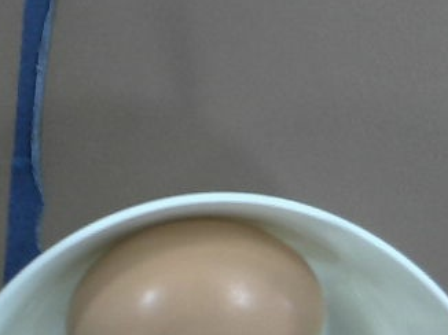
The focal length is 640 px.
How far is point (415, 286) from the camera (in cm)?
15.4
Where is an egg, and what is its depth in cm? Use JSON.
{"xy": [201, 310], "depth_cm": 13.8}
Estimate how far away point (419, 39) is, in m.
0.184
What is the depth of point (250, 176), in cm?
18.0
